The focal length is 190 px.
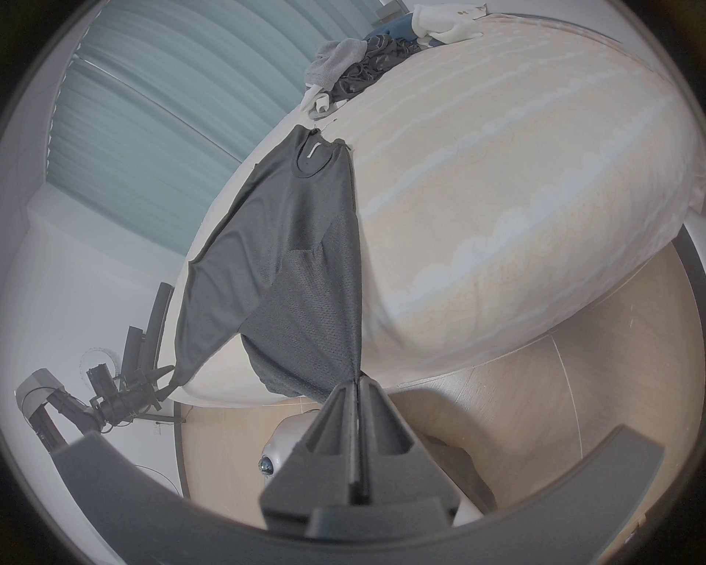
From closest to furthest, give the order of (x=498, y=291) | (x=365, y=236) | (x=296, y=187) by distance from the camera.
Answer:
(x=498, y=291) → (x=365, y=236) → (x=296, y=187)

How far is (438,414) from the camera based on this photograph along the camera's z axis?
0.38 meters

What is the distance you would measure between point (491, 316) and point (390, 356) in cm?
7.6

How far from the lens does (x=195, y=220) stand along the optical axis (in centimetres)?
171.7

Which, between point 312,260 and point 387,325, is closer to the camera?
point 387,325

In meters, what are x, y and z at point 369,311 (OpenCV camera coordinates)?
(0.011, 0.018, 0.121)

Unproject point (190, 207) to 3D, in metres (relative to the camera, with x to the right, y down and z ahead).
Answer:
(-1.714, -0.793, 1.560)

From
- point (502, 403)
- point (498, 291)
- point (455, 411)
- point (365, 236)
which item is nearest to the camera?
point (498, 291)

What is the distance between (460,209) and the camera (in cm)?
10.0

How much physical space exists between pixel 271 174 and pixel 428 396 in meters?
0.61

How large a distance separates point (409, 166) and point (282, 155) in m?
0.29

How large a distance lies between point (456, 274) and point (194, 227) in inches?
102.99

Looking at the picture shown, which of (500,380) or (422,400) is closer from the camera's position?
(500,380)

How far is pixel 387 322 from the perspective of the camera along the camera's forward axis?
0.383ft

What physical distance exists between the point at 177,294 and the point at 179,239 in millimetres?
1779

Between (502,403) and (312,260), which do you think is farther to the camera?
(502,403)

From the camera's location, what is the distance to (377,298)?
120mm

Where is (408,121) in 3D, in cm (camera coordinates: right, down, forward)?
(6.1, -17.5, 16.4)

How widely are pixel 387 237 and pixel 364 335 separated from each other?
0.07 m

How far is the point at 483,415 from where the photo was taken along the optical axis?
12.74 inches

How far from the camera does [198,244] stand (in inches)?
30.49

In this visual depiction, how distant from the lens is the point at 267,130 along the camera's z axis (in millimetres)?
1222

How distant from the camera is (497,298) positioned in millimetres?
94
